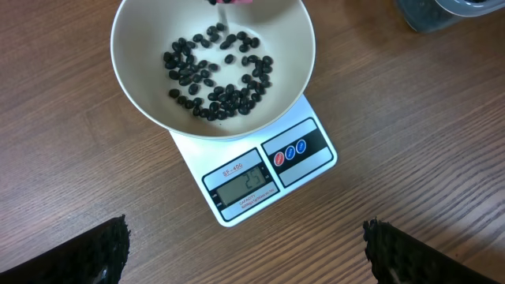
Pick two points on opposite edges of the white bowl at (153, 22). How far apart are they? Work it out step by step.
Physical size ~ 15.9 cm
Edges: (114, 69), (312, 69)
Size in pixels = 312 - 114 = 198 px
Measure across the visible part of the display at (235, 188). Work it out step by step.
Physical size ~ 5.1 cm
Edges: (220, 197), (262, 174)
Size in pixels = sqrt((262 - 220)**2 + (197 - 174)**2) = 48 px
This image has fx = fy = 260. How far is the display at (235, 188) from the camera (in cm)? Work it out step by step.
Distance from the camera = focal length * physical size / size in pixels = 260 * 5.1 / 48 = 27.6 cm
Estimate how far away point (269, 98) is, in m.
0.269
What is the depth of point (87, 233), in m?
0.077
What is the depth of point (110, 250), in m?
0.084
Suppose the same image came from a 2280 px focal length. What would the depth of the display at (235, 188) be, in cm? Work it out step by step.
Distance from the camera = focal length * physical size / size in pixels = 2280 * 5.1 / 48 = 242.2 cm
